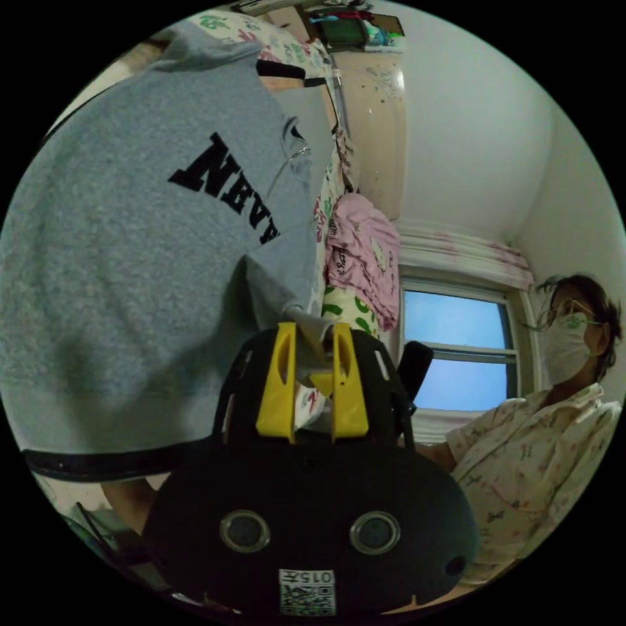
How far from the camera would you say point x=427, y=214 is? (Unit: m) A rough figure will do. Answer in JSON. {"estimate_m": 2.13}
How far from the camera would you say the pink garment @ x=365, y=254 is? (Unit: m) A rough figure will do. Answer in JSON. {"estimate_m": 1.15}
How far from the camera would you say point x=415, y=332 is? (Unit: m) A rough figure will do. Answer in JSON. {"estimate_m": 2.02}
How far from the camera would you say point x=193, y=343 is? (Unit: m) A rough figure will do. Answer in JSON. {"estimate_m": 0.25}
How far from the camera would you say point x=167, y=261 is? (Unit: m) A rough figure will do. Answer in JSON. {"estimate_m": 0.19}
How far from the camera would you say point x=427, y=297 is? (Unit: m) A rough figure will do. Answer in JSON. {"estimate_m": 2.13}
